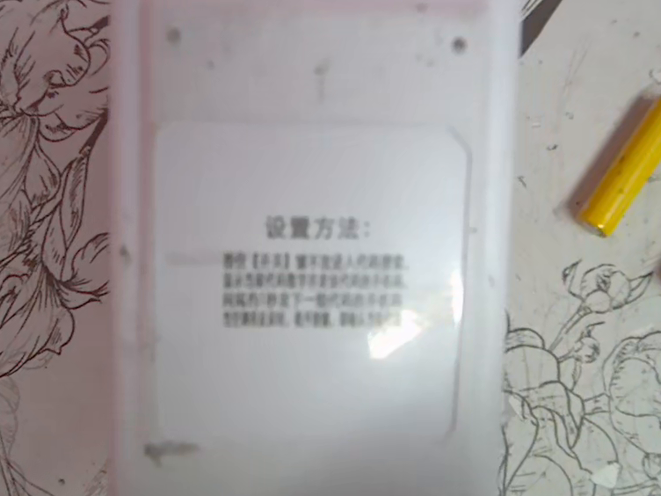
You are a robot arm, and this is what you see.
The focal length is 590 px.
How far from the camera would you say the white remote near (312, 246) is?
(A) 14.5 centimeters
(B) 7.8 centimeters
(B) 7.8 centimeters
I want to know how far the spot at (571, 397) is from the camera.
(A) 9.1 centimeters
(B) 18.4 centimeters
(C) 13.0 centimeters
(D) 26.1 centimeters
(B) 18.4 centimeters
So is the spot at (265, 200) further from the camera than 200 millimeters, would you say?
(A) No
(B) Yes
(A) No
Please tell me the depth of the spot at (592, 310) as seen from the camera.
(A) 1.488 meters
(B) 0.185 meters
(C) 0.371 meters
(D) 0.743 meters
(B) 0.185 meters
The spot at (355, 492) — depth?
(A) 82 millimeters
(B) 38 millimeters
(A) 82 millimeters
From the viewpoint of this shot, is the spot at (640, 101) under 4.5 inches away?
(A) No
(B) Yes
(A) No
